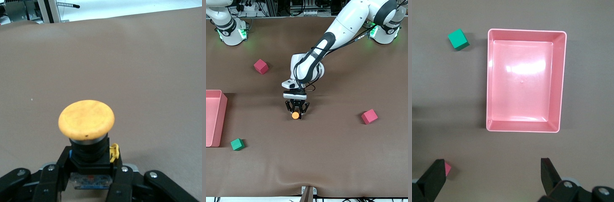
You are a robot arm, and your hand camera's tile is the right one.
According to the wrist camera, the pink tray near (x=490, y=80) sits relative to the claw's center line at 3.4 in up.
Measured left/right from the fingertips, the pink tray near (x=490, y=80) sits 1.3 in left.
Moving straight along its axis, the tool tip reaches the level of the pink tray near (x=490, y=80) after 16.8 in.
